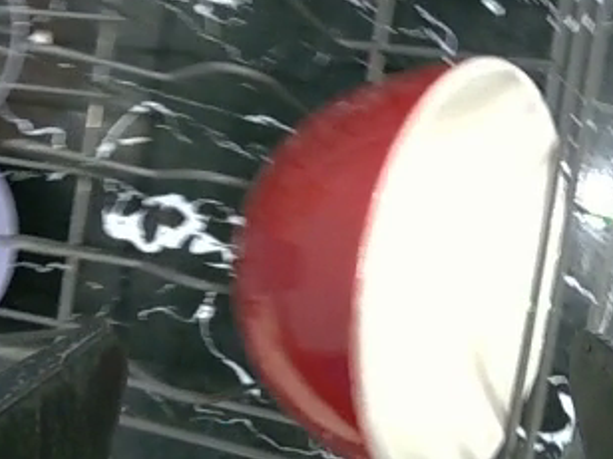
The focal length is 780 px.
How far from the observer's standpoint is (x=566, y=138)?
10.79 inches

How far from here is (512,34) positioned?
0.930 ft

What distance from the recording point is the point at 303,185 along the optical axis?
0.18 metres

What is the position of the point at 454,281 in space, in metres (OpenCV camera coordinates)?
(0.036, 0.012, 0.184)

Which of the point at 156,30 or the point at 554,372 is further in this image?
the point at 156,30

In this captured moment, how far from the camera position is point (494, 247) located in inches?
7.76

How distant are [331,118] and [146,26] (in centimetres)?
16.3

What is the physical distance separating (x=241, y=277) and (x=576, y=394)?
0.09 m

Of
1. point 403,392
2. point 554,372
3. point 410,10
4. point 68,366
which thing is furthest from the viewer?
point 410,10

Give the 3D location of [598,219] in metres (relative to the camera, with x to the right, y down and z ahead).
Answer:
(0.104, -0.004, 0.271)

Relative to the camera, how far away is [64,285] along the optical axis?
1.091ft

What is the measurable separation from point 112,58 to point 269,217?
17.5 cm

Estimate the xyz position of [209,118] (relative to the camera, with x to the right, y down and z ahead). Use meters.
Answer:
(-0.038, -0.045, 0.317)

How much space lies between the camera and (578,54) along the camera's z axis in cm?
27.6

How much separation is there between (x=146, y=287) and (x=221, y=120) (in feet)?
0.24

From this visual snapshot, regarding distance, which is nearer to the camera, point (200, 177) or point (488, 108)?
point (488, 108)

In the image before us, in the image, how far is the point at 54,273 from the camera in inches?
13.18

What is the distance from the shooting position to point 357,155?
170mm

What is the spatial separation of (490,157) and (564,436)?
5.12 inches

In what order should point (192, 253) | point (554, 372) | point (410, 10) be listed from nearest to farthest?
point (554, 372) → point (410, 10) → point (192, 253)

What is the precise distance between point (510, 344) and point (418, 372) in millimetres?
45

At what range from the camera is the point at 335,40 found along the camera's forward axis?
30.3 centimetres

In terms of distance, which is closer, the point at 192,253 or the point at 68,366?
the point at 68,366
